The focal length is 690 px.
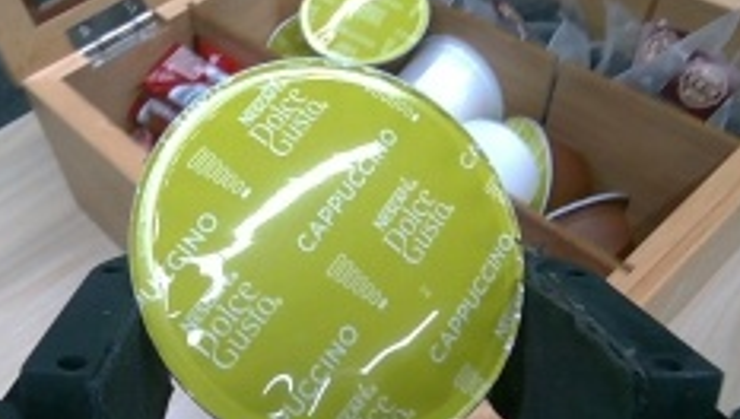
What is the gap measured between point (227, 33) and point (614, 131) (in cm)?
15.7

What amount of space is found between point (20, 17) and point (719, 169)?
0.259 metres

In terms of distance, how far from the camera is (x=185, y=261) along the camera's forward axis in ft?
0.264

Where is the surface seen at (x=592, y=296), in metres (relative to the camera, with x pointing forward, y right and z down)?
(0.089, 0.027, 0.011)

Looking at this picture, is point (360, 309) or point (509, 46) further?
point (509, 46)

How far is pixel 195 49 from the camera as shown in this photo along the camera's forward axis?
0.310 m

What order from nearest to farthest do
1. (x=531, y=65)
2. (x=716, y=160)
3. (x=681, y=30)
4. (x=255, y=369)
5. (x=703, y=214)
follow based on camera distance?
(x=255, y=369) < (x=703, y=214) < (x=716, y=160) < (x=531, y=65) < (x=681, y=30)

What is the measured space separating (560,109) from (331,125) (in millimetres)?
211

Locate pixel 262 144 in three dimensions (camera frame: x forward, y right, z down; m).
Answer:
(0.086, -0.014, -0.008)

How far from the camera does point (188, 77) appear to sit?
0.281 m

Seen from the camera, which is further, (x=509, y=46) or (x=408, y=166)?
(x=509, y=46)

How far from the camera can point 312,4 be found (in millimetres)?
297

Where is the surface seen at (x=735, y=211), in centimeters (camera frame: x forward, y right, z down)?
(22.7, 11.0, 0.1)

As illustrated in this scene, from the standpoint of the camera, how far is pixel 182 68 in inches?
11.26

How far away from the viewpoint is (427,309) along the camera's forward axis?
0.283 feet

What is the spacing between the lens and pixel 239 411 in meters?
0.078

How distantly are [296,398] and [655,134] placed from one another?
8.50 inches

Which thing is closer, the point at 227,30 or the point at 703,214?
the point at 703,214

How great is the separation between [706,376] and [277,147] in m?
0.053

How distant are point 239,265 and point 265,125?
1.8 cm

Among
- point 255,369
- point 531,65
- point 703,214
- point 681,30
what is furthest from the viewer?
point 681,30

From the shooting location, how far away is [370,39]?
28.8 centimetres

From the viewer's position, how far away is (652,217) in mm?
279
